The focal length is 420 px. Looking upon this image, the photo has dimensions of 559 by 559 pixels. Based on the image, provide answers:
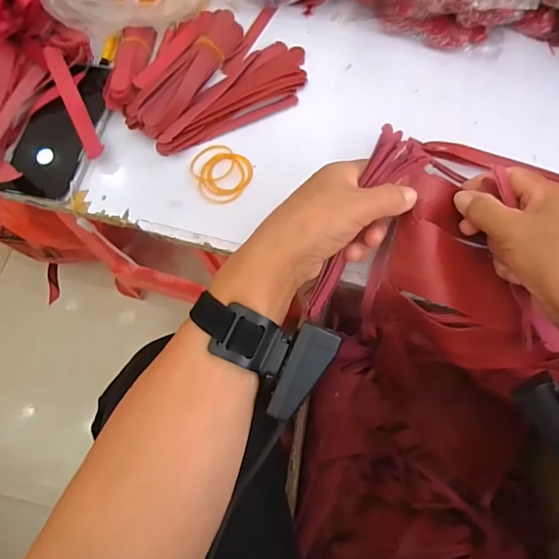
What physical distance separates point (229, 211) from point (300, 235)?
13.6 centimetres

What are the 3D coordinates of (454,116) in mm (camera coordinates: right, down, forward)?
(178, -167, 401)

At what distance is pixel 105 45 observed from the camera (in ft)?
1.525

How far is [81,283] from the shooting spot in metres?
0.924

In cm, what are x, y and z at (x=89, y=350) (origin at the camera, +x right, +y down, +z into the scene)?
(-38.5, 14.2, 90.7)

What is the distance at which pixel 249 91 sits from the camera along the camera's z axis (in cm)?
43.4

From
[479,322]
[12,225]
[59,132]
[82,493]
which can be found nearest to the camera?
[82,493]

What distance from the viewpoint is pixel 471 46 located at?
0.414m

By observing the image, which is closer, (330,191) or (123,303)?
(330,191)

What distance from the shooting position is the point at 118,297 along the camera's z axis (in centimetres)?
92.8

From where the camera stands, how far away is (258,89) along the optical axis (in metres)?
0.432

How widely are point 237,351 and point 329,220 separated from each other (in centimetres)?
10.8

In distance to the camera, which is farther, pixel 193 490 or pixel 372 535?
pixel 372 535

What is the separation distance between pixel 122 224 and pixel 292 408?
0.241m

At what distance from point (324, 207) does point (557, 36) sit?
357 millimetres

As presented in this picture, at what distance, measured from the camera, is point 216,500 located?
289 millimetres

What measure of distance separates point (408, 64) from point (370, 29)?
0.062 m

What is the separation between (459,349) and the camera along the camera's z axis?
0.338 metres

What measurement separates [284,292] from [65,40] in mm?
365

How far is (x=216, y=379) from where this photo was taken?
277mm

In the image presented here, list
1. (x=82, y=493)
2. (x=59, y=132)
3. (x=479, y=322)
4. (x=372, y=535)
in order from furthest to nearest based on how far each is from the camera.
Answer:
1. (x=372, y=535)
2. (x=59, y=132)
3. (x=479, y=322)
4. (x=82, y=493)

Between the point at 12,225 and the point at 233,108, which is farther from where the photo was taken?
the point at 12,225

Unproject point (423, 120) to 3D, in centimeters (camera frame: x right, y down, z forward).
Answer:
(14.6, -16.2, 40.4)
